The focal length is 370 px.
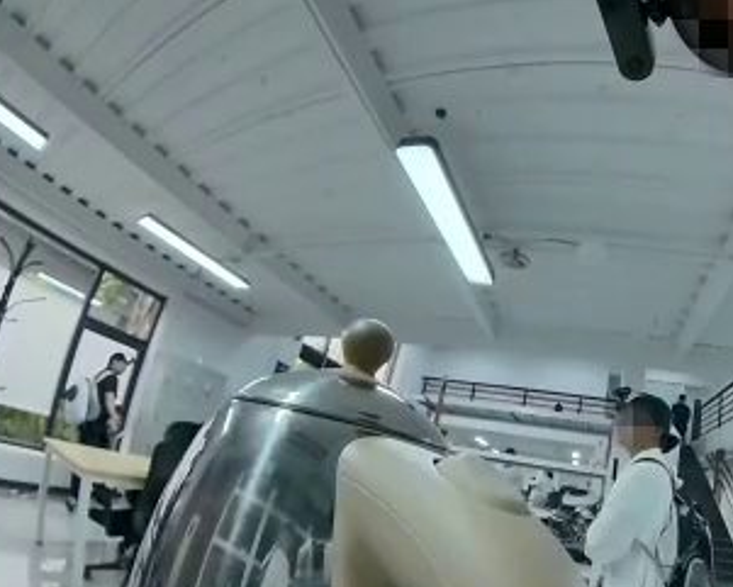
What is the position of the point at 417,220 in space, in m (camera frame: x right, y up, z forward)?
(0.368, 0.563, 2.962)

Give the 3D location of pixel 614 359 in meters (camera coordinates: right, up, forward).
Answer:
(2.403, -0.532, 3.070)

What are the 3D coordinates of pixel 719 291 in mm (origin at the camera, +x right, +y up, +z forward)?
(2289, 211, 1800)

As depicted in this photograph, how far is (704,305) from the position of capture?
6.749 feet

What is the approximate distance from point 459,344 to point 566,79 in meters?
3.060

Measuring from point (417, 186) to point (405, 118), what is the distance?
0.433 metres

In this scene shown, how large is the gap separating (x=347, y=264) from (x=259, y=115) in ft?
5.666

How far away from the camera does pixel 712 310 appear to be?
196.4 centimetres

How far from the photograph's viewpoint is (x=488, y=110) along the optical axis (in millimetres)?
1918

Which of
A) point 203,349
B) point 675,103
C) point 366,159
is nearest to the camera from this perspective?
point 675,103

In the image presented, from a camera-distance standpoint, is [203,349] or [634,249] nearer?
[634,249]

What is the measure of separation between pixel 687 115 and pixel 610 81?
40.5 centimetres

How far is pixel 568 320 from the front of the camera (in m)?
3.331

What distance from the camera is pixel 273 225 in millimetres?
3703

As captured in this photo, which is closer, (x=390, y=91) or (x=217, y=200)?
(x=390, y=91)

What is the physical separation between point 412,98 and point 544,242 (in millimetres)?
1333

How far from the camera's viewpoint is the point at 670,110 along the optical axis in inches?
54.51

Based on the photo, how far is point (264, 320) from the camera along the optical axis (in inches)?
236.73

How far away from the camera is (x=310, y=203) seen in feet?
10.549

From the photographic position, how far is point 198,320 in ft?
18.107

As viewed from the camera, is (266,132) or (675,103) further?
(266,132)

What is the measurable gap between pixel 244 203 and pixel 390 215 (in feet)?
4.363

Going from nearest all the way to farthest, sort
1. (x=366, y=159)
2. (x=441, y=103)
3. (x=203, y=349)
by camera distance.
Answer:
(x=441, y=103) → (x=366, y=159) → (x=203, y=349)
